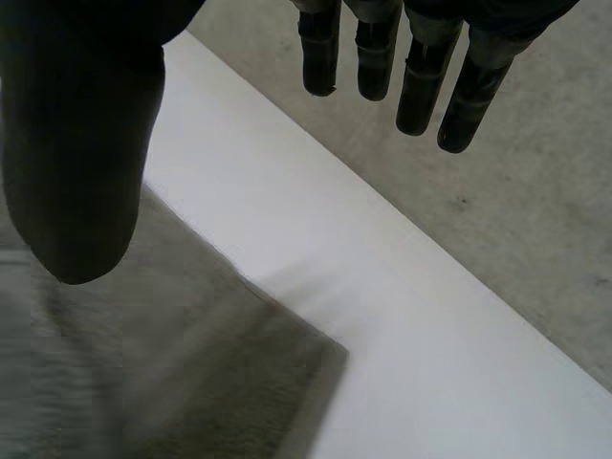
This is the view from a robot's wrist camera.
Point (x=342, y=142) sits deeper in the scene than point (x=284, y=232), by 28.1 centimeters.
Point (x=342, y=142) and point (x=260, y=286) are 42.4 centimeters apart.
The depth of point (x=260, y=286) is 30.9 centimeters.
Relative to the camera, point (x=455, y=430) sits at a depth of 29.1 centimeters.
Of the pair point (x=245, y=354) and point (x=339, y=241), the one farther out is point (x=339, y=241).
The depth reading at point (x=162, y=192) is 33.7 centimeters.
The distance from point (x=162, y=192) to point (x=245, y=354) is 16.7 centimeters.
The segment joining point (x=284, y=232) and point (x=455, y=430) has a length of 22.8 centimeters.
